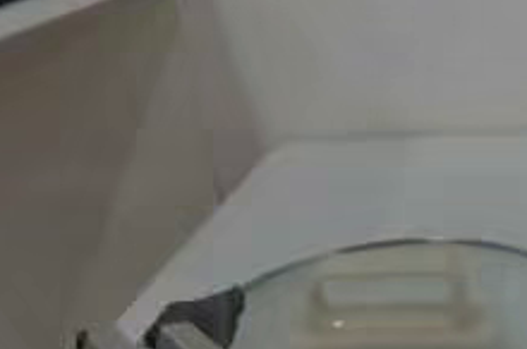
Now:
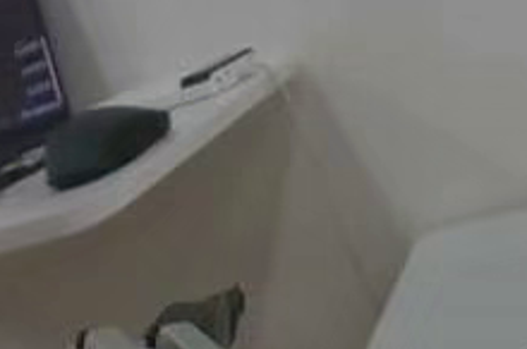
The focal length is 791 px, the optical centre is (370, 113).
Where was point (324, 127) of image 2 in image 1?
[207, 24]
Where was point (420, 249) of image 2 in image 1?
[272, 155]
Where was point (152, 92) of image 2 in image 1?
out of view
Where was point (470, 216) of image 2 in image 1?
[325, 134]
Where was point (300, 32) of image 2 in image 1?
out of view
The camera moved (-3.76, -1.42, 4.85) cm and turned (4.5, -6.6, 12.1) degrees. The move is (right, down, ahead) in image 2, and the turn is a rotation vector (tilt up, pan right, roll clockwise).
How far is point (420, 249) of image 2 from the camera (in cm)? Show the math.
Match in image 1: (272, 155)
Lens distortion: small
Corrected for the turn = (272, 155) rotated by (-4.5, 6.6, -12.1) degrees = (380, 227)
Shift in x = 380 - 420 = -40 px
Pixels from centre = 380 - 370 = 10 px
Depth = (focal length · move right - pixels from centre · move ahead) / shift = (791 · (-3.76) - 10 · 4.85) / (-40) = (-2974.16 - 48.5) / (-40) = -3022.66 / (-40) = 75.6 cm
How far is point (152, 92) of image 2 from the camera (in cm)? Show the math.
Match in image 1: out of view, so can't triangulate
Depth ≈ 74.7 cm
